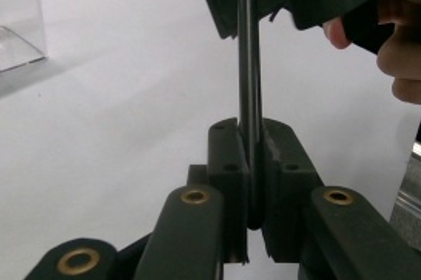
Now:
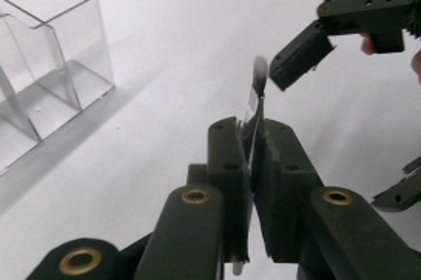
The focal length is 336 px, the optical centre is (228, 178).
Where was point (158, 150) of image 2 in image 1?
[83, 122]
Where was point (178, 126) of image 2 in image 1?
[112, 104]
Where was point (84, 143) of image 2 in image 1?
out of view
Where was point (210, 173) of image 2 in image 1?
on the gripper
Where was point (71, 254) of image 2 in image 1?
on the gripper
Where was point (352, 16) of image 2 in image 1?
out of view
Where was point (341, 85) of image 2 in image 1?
[292, 95]
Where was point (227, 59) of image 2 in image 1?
[178, 55]
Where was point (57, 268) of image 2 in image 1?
on the gripper
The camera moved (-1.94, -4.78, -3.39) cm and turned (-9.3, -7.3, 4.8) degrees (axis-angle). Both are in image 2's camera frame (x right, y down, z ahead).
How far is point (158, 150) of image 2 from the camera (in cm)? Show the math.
Same point in image 1: (83, 122)
Lens distortion: small
Corrected for the turn = (83, 122) rotated by (9.3, 7.3, -4.8) degrees = (121, 79)
Parallax in y = 79 - 150 = -71 px
Pixels from centre = 79 - 178 = -99 px
Depth = (focal length * move down - pixels from centre * move ahead) / parallax = (336 * (-4.78) - (-99) * (-3.39)) / (-71) = (-1606.08 - 335.61) / (-71) = -1941.69 / (-71) = 27.3 cm
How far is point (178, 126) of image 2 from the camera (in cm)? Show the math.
Same point in image 1: (112, 104)
Lens distortion: small
Corrected for the turn = (112, 104) rotated by (9.3, 7.3, -4.8) degrees = (146, 57)
Parallax in y = 57 - 126 = -69 px
Pixels from centre = 57 - 178 = -121 px
Depth = (focal length * move down - pixels from centre * move ahead) / parallax = (336 * (-4.78) - (-121) * (-3.39)) / (-69) = (-1606.08 - 410.19) / (-69) = -2016.27 / (-69) = 29.2 cm
